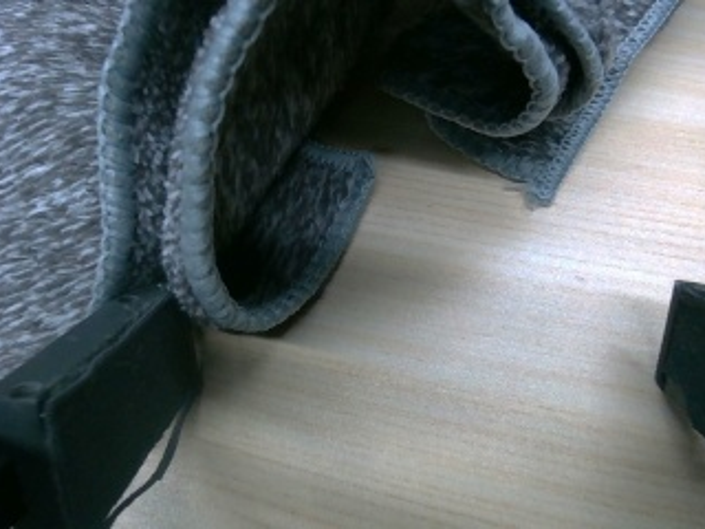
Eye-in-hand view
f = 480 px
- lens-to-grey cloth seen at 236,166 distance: 82 mm
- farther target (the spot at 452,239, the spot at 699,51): The spot at 699,51
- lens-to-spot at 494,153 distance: 119 mm
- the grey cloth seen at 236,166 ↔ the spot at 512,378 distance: 67 mm
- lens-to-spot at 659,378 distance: 92 mm
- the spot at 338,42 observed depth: 100 mm
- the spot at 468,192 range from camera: 118 mm
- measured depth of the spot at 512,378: 97 mm
